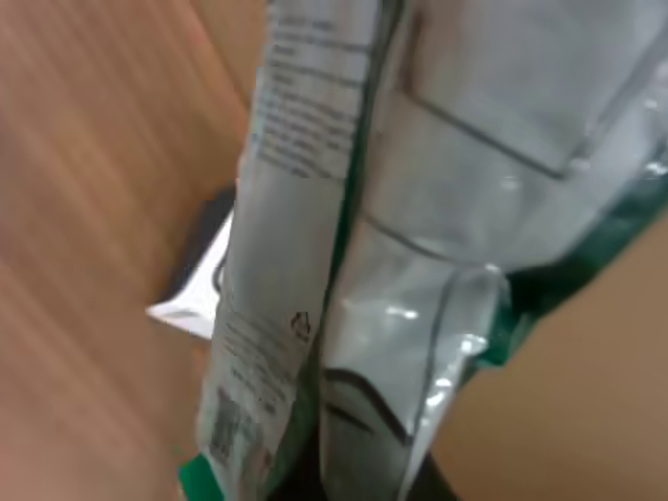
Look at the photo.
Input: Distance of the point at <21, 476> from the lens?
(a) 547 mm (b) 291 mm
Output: (b)
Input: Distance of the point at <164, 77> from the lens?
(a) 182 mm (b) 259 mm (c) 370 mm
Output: (c)
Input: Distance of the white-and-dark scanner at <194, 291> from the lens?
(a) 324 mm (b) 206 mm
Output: (a)
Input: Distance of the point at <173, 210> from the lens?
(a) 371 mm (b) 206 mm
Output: (a)
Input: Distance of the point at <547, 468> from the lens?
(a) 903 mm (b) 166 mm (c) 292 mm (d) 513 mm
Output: (d)
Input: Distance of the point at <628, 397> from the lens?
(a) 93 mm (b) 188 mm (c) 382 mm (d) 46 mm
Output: (c)
